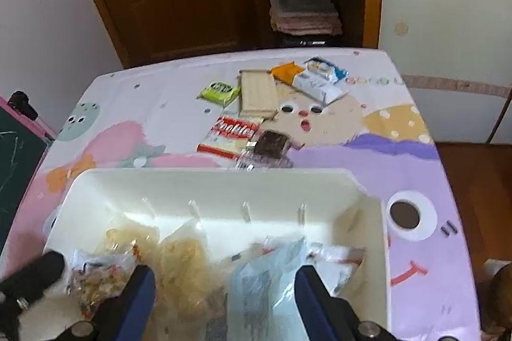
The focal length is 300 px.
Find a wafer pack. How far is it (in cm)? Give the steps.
Position in the image: (257, 93)
Endpoints: (241, 93), (276, 93)
Span in the image = 276 - 241 = 35 px
True span: about 5.3 cm
Distance from the camera = focal length * true span / span in the image = 300 * 5.3 / 35 = 45.4 cm
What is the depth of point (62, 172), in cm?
45.5
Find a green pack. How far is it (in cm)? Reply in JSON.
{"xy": [220, 91], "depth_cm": 45.8}
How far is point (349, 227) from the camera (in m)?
0.283
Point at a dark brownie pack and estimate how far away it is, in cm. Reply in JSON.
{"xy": [270, 146], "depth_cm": 37.1}
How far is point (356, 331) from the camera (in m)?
0.075
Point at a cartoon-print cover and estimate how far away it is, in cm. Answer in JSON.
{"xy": [393, 151], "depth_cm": 34.5}
